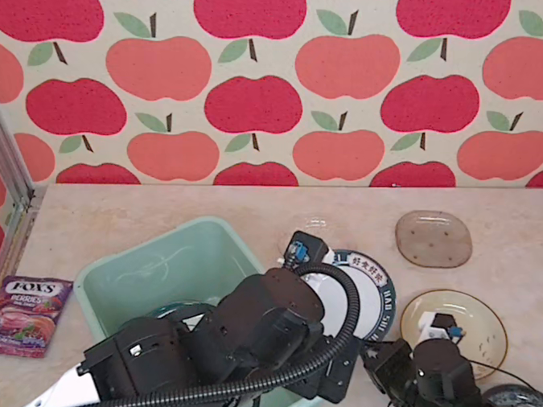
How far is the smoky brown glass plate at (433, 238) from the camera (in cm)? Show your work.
Physical size: about 15.3 cm
Endpoints: (395, 238), (471, 238)
Size in pixels = 471 - 395 = 76 px
Focal length: about 590 px
Distance from the camera = focal length * physical size / size in pixels = 590 * 15.3 / 76 = 118.8 cm
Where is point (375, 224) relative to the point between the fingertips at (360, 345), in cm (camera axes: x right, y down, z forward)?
6.7, -19.7, 25.8
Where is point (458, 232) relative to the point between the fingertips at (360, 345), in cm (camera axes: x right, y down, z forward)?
22.7, -18.1, 23.4
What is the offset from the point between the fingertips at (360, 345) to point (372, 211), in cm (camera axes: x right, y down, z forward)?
6.8, -22.7, 29.1
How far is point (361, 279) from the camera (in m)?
0.95
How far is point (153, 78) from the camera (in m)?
1.08
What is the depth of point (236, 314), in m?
0.44
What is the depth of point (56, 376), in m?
0.97
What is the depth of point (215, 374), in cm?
44.2
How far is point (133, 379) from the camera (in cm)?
41.4
